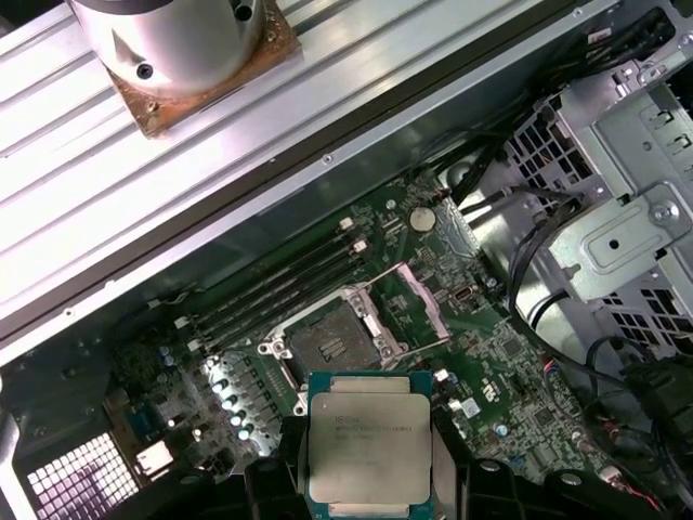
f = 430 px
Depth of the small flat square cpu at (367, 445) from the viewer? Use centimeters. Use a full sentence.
The small flat square cpu at (367, 445) is at a depth of 15 centimeters.
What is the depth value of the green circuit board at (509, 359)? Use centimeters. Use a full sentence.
The estimated depth of the green circuit board at (509, 359) from the camera is 34 centimeters.
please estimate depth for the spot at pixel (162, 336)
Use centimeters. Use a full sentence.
The spot at pixel (162, 336) has a depth from the camera of 34 centimeters.
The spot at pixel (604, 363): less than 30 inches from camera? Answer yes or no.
yes
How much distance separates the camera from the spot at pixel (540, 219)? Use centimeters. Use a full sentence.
The distance between the lens and the spot at pixel (540, 219) is 35 centimeters.
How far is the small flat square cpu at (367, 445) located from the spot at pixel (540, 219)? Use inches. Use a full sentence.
The real-world distance between the small flat square cpu at (367, 445) and the spot at pixel (540, 219) is approximately 11 inches.
